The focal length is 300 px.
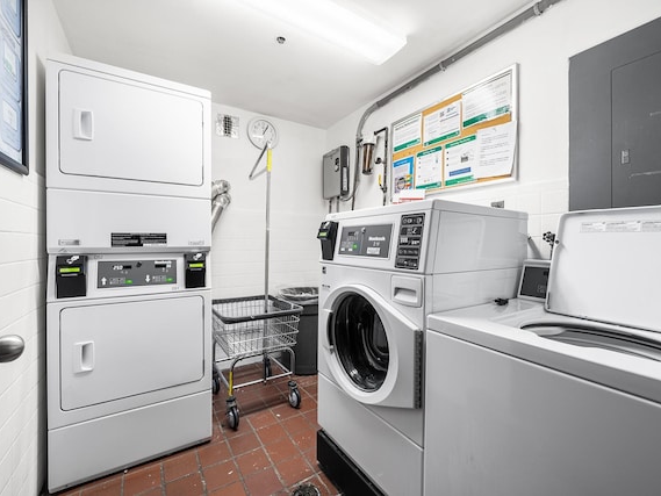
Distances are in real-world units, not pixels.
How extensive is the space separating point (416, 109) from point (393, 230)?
155 cm

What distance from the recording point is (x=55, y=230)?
57.6 inches

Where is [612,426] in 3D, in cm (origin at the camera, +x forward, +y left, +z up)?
(60, -58, -36)

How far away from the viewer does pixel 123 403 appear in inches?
63.7

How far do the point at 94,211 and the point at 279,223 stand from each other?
1.77 m

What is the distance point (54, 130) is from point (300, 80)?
1.63 metres

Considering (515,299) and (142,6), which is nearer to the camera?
(515,299)

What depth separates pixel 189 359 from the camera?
179 centimetres

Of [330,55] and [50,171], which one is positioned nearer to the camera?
[50,171]

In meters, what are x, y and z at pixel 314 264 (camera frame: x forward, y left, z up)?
(3.40, 0.18, -0.18)

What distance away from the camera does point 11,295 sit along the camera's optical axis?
117cm

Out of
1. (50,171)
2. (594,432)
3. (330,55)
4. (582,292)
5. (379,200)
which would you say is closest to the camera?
(594,432)

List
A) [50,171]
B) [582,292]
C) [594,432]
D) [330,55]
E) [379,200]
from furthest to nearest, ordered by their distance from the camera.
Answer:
[379,200]
[330,55]
[50,171]
[582,292]
[594,432]

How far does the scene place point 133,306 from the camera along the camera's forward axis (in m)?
1.64

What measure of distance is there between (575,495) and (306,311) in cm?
216

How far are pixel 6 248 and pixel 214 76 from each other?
186 centimetres

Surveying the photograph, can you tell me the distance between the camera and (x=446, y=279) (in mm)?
1087

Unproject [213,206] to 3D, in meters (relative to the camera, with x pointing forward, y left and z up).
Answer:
(2.77, 1.05, 0.38)

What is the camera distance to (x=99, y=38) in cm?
198

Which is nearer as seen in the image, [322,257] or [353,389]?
[353,389]

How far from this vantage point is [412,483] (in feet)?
3.58

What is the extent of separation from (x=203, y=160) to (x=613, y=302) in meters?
2.08

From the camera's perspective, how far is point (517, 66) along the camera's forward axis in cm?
169
